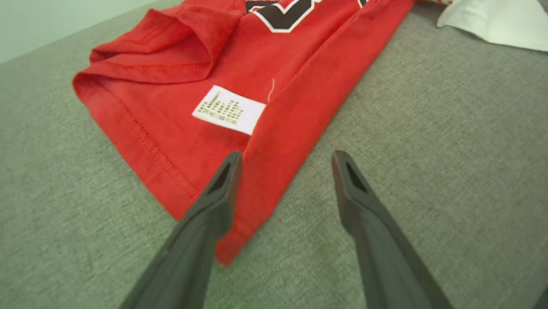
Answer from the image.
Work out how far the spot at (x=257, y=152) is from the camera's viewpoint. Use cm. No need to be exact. That's 13 centimetres.
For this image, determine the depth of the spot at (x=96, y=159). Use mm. About 152 millimetres.
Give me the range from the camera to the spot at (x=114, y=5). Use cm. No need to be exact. 45 centimetres or so.
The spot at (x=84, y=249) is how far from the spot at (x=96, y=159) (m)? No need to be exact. About 0.05 metres.
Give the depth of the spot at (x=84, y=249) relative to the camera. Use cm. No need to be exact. Estimated at 12 centimetres.
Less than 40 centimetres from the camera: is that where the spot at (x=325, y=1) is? Yep
